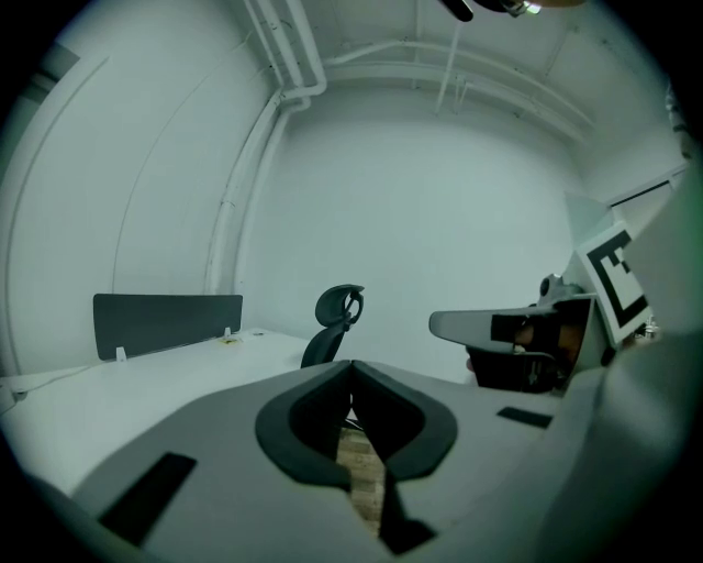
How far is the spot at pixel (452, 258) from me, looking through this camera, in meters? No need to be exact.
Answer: about 1.04 m
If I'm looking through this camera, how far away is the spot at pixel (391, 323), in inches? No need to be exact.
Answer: about 42 in
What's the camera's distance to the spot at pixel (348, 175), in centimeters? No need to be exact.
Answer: about 115 cm
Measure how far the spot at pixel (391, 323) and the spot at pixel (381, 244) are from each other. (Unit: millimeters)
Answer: about 539 mm
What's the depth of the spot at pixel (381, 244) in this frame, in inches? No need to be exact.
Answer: about 43 in
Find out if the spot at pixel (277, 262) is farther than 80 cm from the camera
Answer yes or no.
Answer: yes
